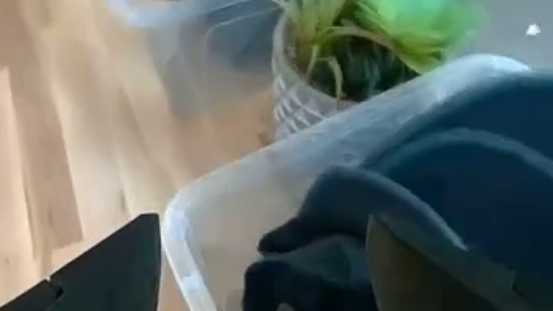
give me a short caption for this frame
Gripper over a bin of dark fabric
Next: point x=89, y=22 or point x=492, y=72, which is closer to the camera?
Point x=492, y=72
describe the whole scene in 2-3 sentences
A translucent plastic bin holding dark blue fabric sits on a light wood surface, with dark gripper fingers at the bottom of the frame. Behind it is a green plant in a pale textured pot, and part of another clear container shows at the top. The image is somewhat blurry.
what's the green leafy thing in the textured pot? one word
Plant
